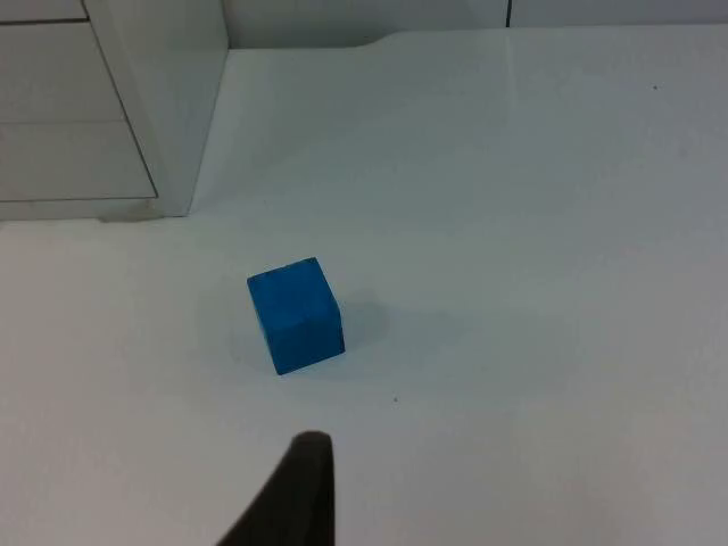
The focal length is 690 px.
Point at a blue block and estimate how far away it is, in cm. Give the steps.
Location: (294, 302)
Edges: (282, 267), (315, 362)
Apparent span = √((315 - 282)² + (362 - 267)²) = 101 px
Physical span ≈ 6.7 cm
Depth = focal length × physical span / apparent span = 690 × 6.7 / 101 = 45.8 cm
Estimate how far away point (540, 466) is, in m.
0.412
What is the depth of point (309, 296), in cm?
44.3
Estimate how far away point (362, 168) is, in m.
0.596
